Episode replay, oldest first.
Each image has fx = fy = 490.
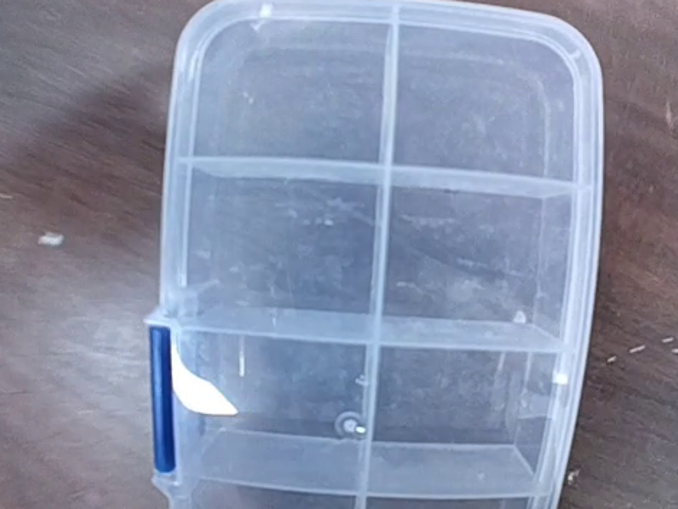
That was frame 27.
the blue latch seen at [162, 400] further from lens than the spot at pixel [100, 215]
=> Nope
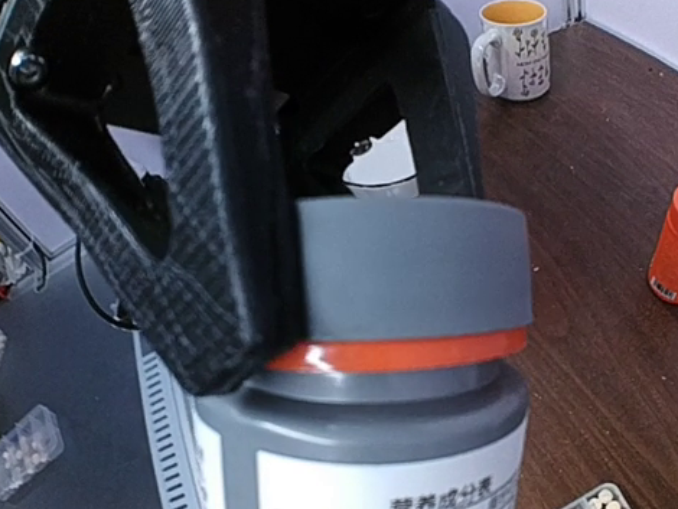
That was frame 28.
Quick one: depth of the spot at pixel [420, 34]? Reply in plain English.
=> Looking through the camera, the spot at pixel [420, 34] is about 10.3 cm away.
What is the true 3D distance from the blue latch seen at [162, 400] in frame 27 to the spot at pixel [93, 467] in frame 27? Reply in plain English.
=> The distance from the blue latch seen at [162, 400] in frame 27 to the spot at pixel [93, 467] in frame 27 is 7.3 cm.
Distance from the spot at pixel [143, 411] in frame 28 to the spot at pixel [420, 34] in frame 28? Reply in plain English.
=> The distance of the spot at pixel [420, 34] in frame 28 from the spot at pixel [143, 411] in frame 28 is about 47.7 cm.
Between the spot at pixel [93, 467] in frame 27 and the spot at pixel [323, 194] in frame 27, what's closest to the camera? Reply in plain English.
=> Between the spot at pixel [93, 467] in frame 27 and the spot at pixel [323, 194] in frame 27, the one more in the foreground is the spot at pixel [323, 194] in frame 27.
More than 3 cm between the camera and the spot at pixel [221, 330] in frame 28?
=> Yep
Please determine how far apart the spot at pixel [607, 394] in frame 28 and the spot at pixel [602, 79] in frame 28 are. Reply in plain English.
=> The spot at pixel [607, 394] in frame 28 and the spot at pixel [602, 79] in frame 28 are 46.6 cm apart.
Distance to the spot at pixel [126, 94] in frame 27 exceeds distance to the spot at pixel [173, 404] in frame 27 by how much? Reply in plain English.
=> With the spot at pixel [173, 404] in frame 27 set to zero depth, the spot at pixel [126, 94] in frame 27 sits at 4.6 cm.
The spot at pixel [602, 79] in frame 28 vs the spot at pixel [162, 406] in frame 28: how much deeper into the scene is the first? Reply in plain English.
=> The difference in camera distance, the spot at pixel [602, 79] in frame 28 minus the spot at pixel [162, 406] in frame 28, is 13.4 cm.
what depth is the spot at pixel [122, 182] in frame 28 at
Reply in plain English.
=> The estimated depth of the spot at pixel [122, 182] in frame 28 from the camera is 6.6 cm.
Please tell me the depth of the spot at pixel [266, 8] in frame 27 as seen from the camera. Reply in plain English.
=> Relative to the camera, the spot at pixel [266, 8] in frame 27 sits at a depth of 7.1 cm.
